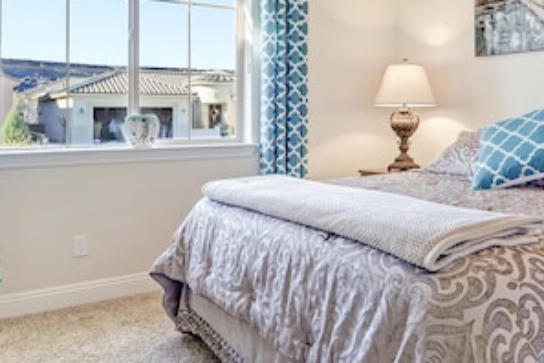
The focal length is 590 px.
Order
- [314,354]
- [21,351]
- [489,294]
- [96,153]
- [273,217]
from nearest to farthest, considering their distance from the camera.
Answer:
[489,294], [314,354], [273,217], [21,351], [96,153]

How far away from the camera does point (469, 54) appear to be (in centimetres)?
355

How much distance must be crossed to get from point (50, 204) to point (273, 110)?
131 cm

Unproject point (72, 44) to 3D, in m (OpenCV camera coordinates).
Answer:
(-1.06, -0.75, 3.41)

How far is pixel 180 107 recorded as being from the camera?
3.70m

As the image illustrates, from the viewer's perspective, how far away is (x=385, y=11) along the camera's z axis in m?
4.13

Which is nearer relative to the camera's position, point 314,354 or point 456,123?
point 314,354

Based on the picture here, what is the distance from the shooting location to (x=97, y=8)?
345 cm

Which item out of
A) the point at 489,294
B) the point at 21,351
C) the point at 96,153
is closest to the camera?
the point at 489,294

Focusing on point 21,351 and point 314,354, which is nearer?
point 314,354

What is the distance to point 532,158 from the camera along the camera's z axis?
92.6 inches

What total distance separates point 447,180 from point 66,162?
1964 mm

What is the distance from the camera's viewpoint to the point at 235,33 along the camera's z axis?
12.4 ft

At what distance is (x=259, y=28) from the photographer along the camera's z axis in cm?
372

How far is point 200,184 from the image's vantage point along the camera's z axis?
12.1 ft

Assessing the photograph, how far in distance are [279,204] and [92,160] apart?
1660mm

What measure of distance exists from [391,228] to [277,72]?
2331 millimetres

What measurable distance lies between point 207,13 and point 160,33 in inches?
12.9

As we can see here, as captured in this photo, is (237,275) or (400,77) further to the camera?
(400,77)

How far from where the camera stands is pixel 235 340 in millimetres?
2265

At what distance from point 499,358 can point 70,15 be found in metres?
2.96

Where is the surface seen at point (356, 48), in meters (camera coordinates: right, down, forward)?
(0.59, -0.93, 4.06)

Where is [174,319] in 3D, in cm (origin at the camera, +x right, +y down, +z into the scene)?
(-40, 59, 278)
